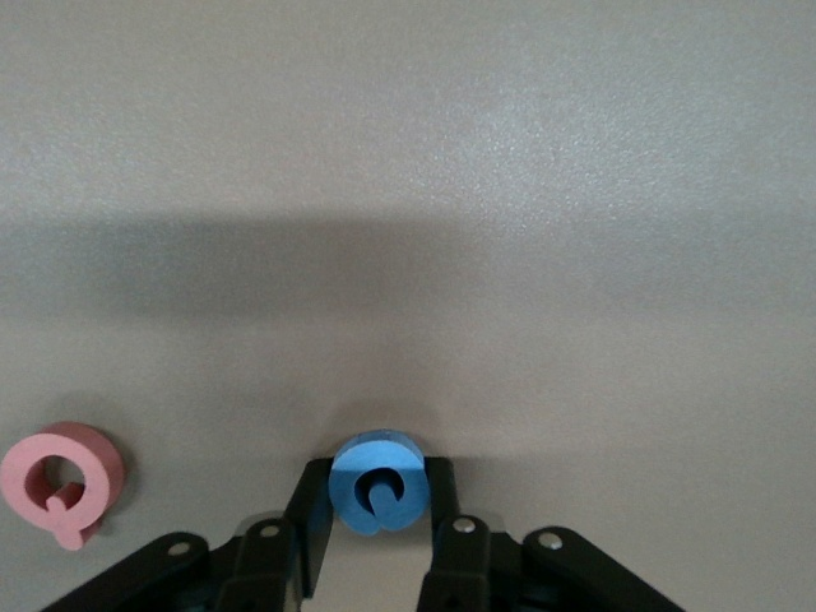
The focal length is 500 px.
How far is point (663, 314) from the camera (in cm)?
14.7
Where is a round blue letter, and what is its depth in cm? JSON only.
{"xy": [376, 487], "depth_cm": 14.8}
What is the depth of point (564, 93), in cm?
13.5
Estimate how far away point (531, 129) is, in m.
0.137
